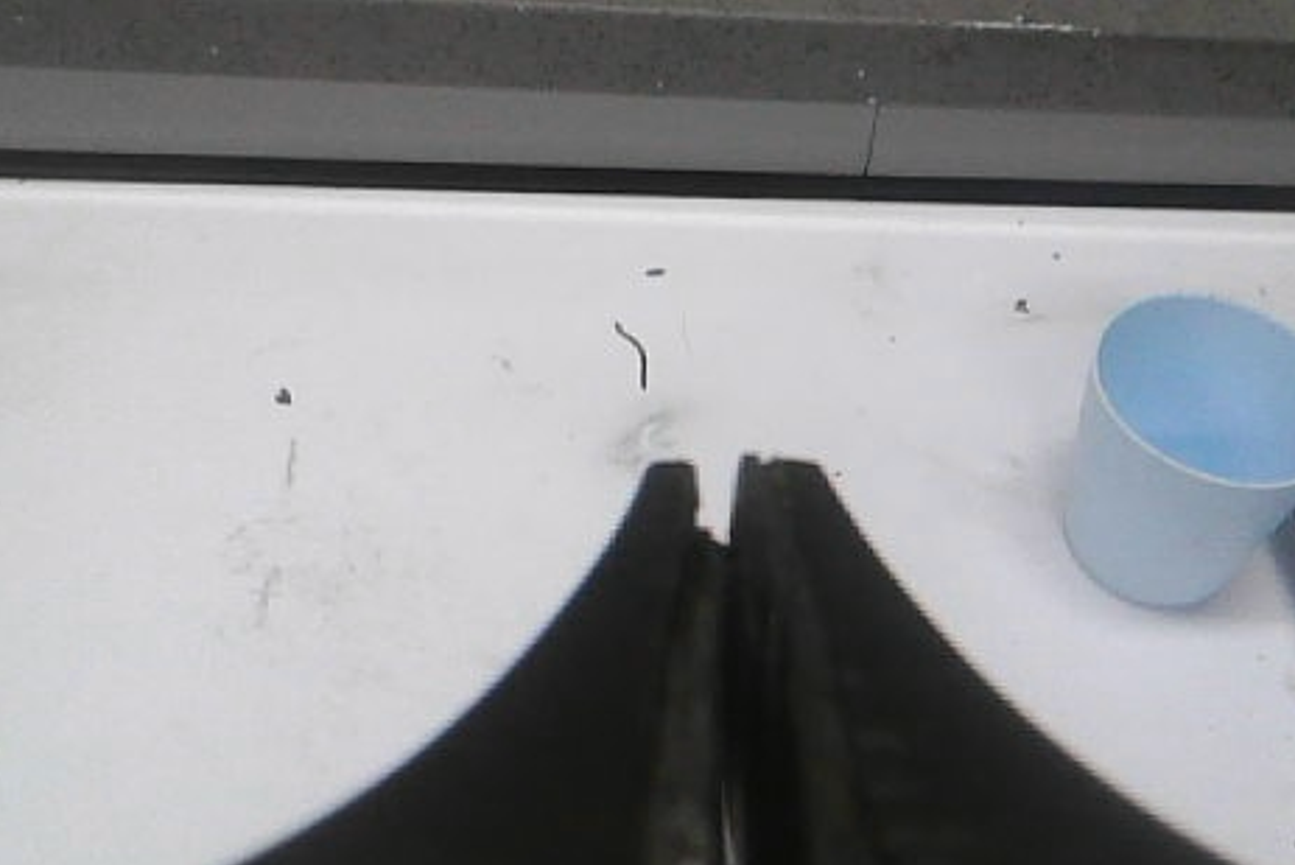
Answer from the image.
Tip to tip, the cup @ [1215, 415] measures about 10 cm.
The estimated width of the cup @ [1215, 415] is 7 cm.
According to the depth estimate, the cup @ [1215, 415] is 46 cm from the camera.
